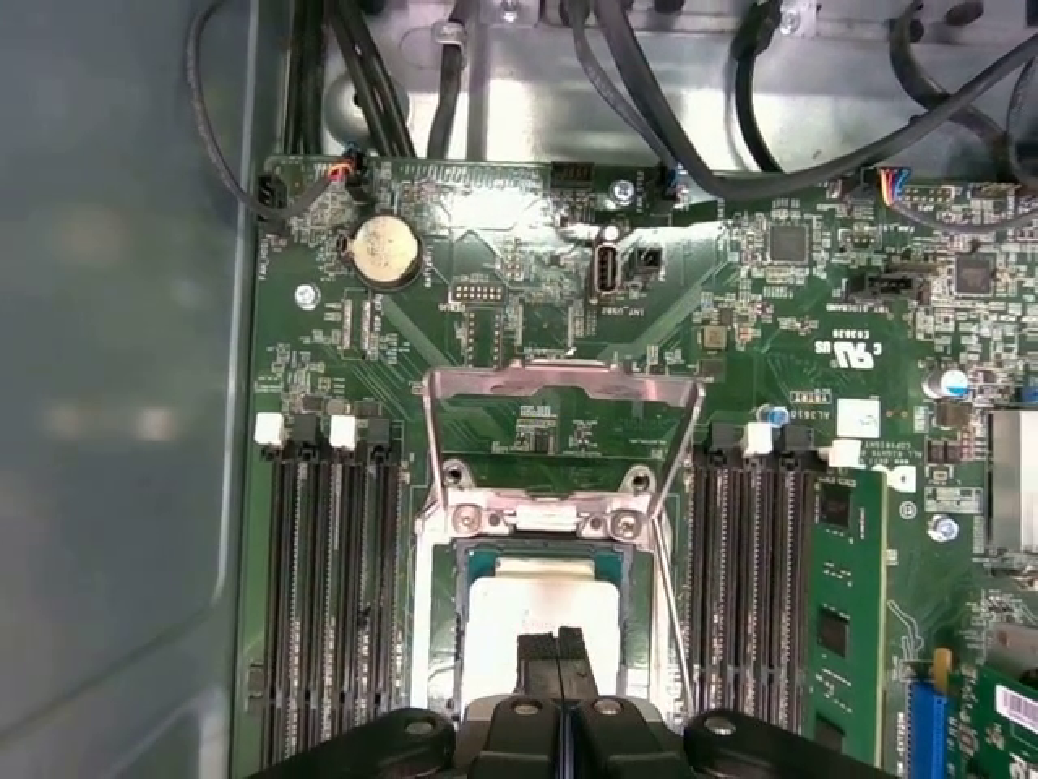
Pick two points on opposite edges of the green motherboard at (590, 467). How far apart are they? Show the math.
Physical size ≈ 22.4 cm
Opposite edges: (249, 467), (990, 469)
Apparent size = √((990 - 249)² + (469 - 467)²) = 741 px
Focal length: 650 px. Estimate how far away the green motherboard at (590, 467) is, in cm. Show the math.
Distance = focal length · physical size / apparent size = 650 · 22.4 / 741 = 19.6 cm
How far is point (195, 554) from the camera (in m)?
0.169
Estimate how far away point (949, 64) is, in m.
0.215
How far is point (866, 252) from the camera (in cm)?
19.7
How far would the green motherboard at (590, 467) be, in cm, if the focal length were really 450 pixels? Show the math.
Distance = focal length · physical size / apparent size = 450 · 22.4 / 741 = 13.6 cm
